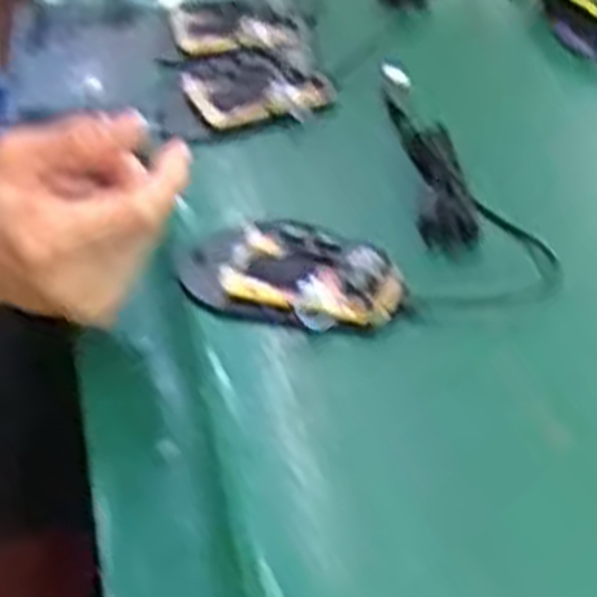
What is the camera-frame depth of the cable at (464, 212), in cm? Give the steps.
Edges: (390, 62), (425, 309)
Actual size parallel to the image plane ≈ 13.6 cm
Apparent size = √((425 - 390)² + (309 - 62)²) = 249 px
Focal length ≈ 1210 px
Depth = focal length · actual size / apparent size = 1210 · 13.6 / 249 = 66.1 cm
